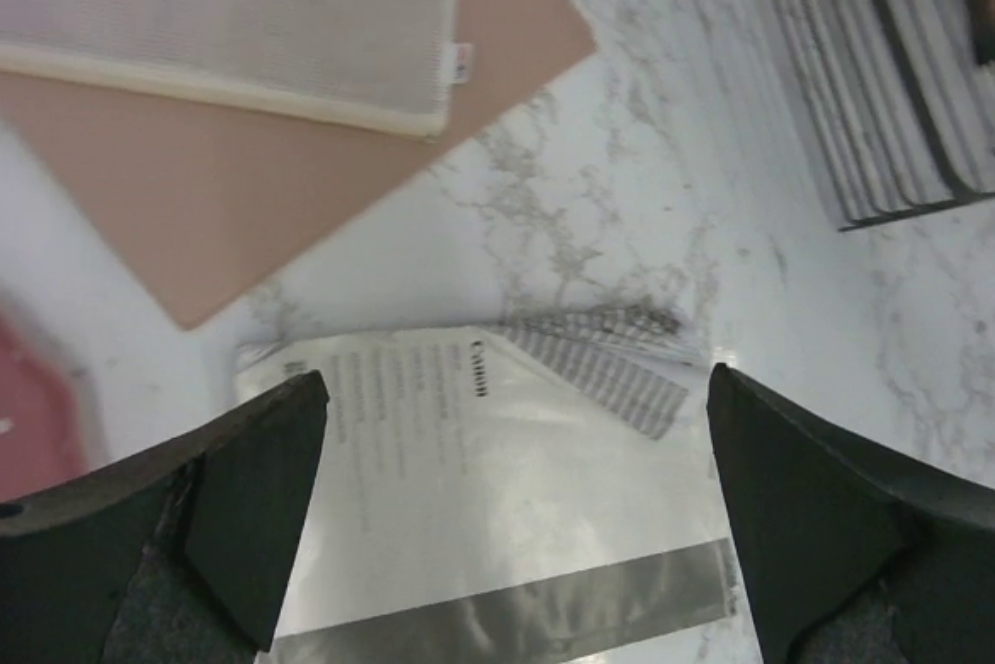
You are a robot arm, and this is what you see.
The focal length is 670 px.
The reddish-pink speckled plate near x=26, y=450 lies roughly two hundred sixty-seven millimetres from the fingertips.
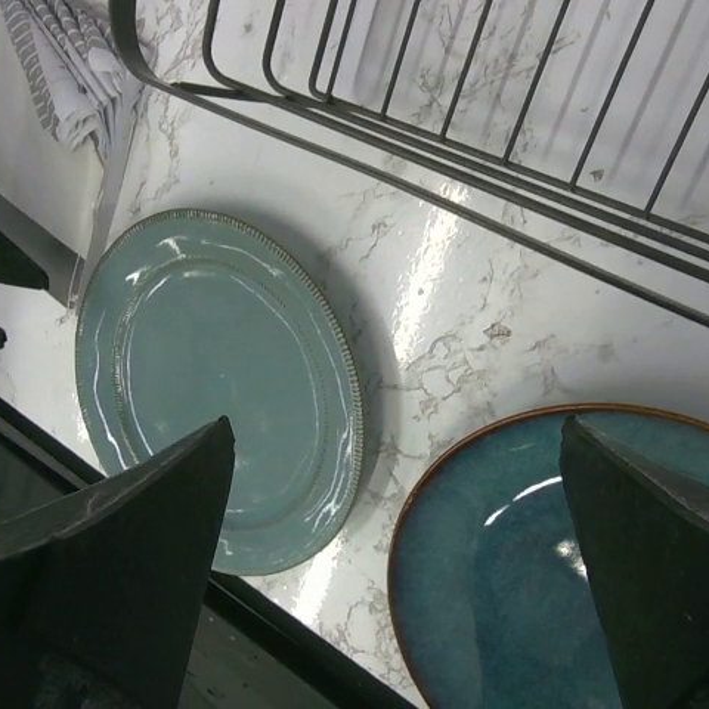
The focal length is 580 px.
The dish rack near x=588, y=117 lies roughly one hundred seventy-three millimetres from the fingertips.
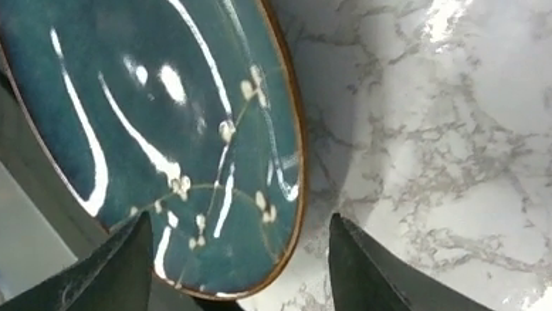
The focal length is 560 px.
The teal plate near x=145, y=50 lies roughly one hundred thirty-five millimetres from the fingertips.
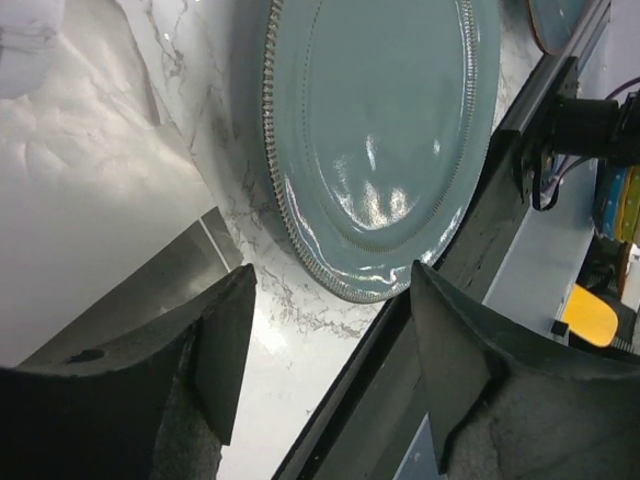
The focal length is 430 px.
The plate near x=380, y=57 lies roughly one hundred thirty-three millimetres from the fingertips.
